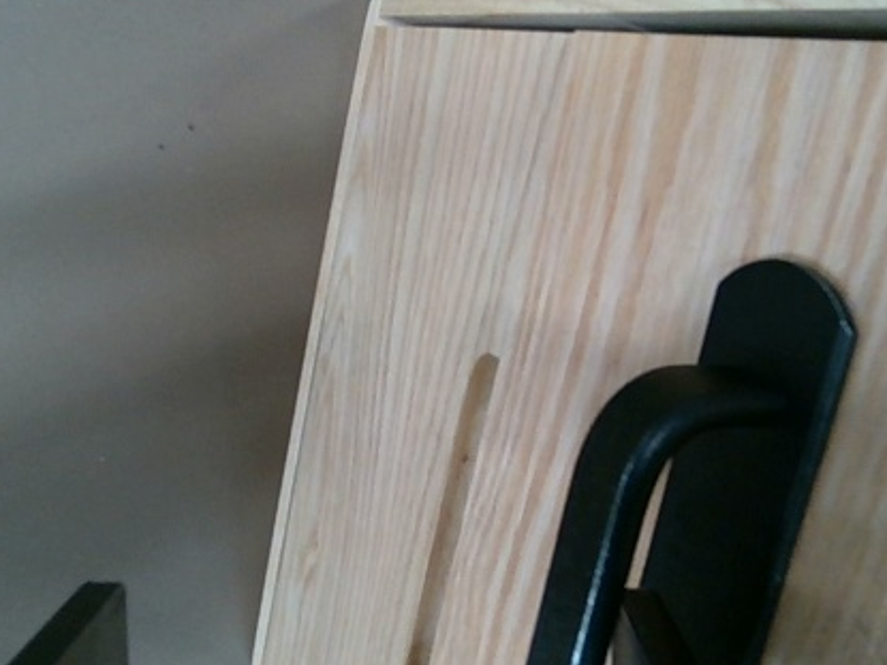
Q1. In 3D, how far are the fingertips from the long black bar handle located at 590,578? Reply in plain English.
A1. Distance from the claw tips to the long black bar handle located at 590,578 is estimated at 47 mm.

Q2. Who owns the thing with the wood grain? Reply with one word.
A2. Unknown

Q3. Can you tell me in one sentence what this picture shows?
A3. A close-up, tilted view of a light wooden panel with a black handle mounted on it, next to a plain grey surface.

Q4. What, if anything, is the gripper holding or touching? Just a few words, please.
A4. Possibly the black handle; contact is unclear

